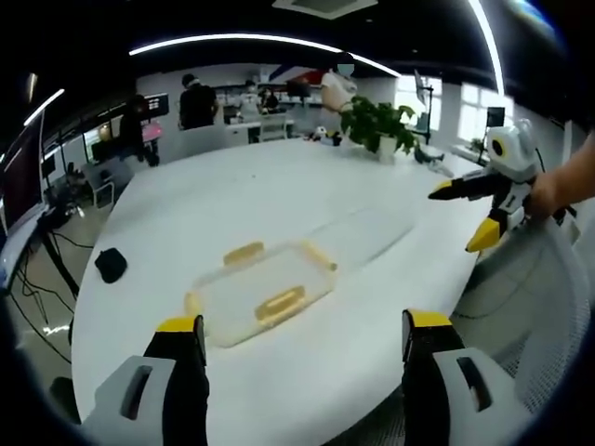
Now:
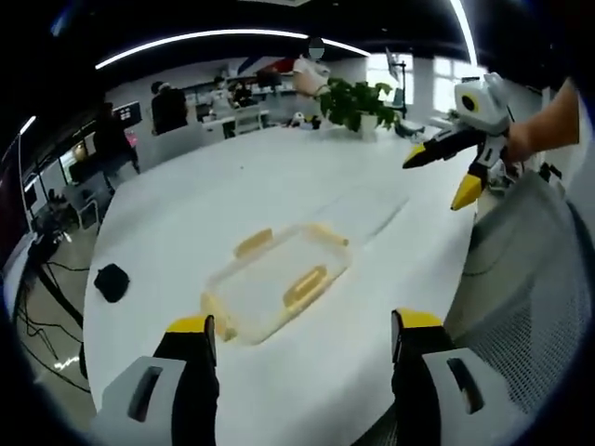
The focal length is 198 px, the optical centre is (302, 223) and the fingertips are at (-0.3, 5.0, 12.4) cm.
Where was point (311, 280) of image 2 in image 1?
[286, 299]
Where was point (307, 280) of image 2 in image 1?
[281, 298]
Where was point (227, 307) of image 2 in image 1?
[205, 310]
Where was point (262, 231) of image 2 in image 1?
[253, 243]
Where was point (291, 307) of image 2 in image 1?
[263, 320]
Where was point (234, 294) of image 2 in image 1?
[215, 298]
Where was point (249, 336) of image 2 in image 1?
[219, 340]
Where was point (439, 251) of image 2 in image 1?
[436, 287]
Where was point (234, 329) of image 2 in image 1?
[207, 330]
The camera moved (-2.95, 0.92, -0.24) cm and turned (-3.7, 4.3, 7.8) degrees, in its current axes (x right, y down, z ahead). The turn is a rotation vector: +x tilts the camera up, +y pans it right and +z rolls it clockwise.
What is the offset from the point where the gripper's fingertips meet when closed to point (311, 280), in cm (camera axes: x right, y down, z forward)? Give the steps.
In image 1: (286, 299)
Lens distortion: small
Corrected for the turn = (286, 299) rotated by (3.7, -4.3, -7.8) degrees = (281, 288)
Shift in x = 281 - 311 = -30 px
Pixels from centre = 281 - 302 = -21 px
Depth = (focal length * move right - pixels from centre * move ahead) / shift = (198 * (-2.95) - (-21) * (-0.24)) / (-30) = (-584.1 - 5.04) / (-30) = -589.14 / (-30) = 19.6 cm
Right of the camera = (x - centre x) * depth / focal length = (311 - 302) * 19.6 / 198 = 0.9 cm
Down from the camera = (y - centre y) * depth / focal length = (280 - 223) * 19.6 / 198 = 5.6 cm
Offset = (right, down, depth) - fingertips = (0.9, 5.6, 19.6) - (-0.3, 5.0, 12.4) = (1.2, 0.6, 7.2) cm
Would the fingertips close on that exact spot? no
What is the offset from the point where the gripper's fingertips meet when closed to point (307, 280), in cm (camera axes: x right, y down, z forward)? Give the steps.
In image 1: (281, 298)
Lens distortion: small
Corrected for the turn = (281, 298) rotated by (3.7, -4.3, -7.8) degrees = (276, 287)
Shift in x = 276 - 307 = -31 px
Pixels from centre = 276 - 302 = -26 px
Depth = (focal length * move right - pixels from centre * move ahead) / shift = (198 * (-2.95) - (-26) * (-0.24)) / (-31) = (-584.1 - 6.24) / (-31) = -590.34 / (-31) = 19.0 cm
Right of the camera = (x - centre x) * depth / focal length = (307 - 302) * 19.0 / 198 = 0.5 cm
Down from the camera = (y - centre y) * depth / focal length = (280 - 223) * 19.0 / 198 = 5.5 cm
Offset = (right, down, depth) - fingertips = (0.5, 5.5, 19.0) - (-0.3, 5.0, 12.4) = (0.8, 0.5, 6.6) cm
Would the fingertips close on that exact spot? no
